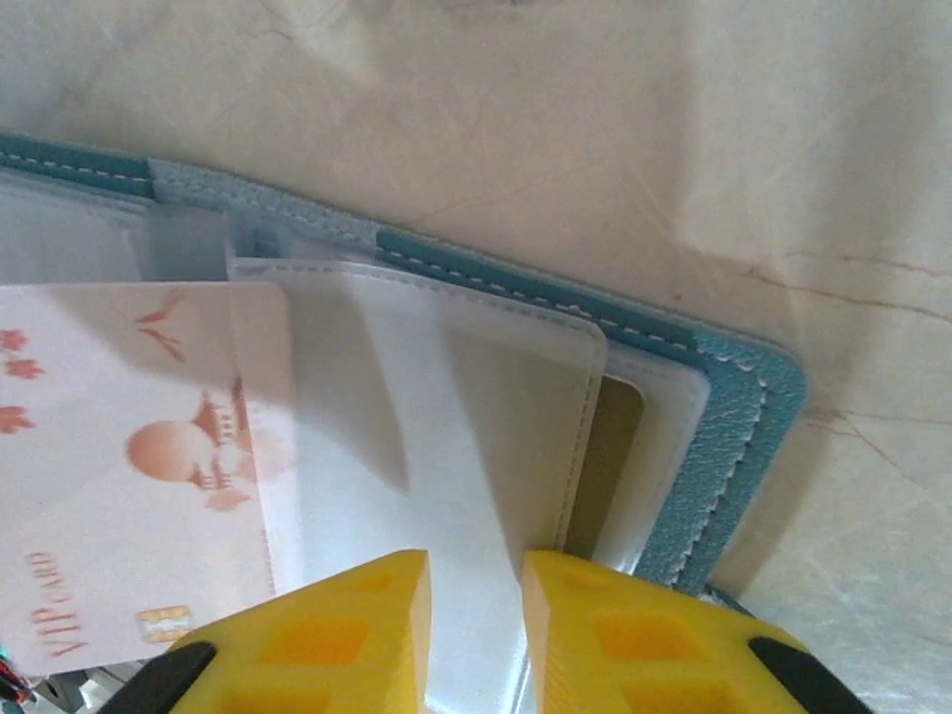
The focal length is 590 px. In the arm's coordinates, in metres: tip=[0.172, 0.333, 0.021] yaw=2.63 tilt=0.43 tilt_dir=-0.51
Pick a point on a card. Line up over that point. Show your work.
Card: at (146, 408)
Going straight down, the gripper lands at: (485, 567)
Error right in the image ≈ -0.047 m
Error up in the image ≈ 0.027 m
Image right, in the arm's axes = (cos(yaw), sin(yaw)) = (cos(2.63), sin(2.63)) = (-0.872, 0.490)
Image up, in the arm's axes = (-sin(yaw), cos(yaw)) = (-0.490, -0.872)
Move = error right * image right + error up * image up = -0.047 * (-0.872, 0.490) + 0.027 * (-0.490, -0.872) = (0.028, -0.047) m
Target = tip + move = (0.172, 0.333) + (0.028, -0.047) = (0.200, 0.286) m
Length of the move = sqrt(0.028^2 + (-0.047)^2) = 0.055 m
Already lined up (within 0.02 m)? 0.055 >= 0.02, so no
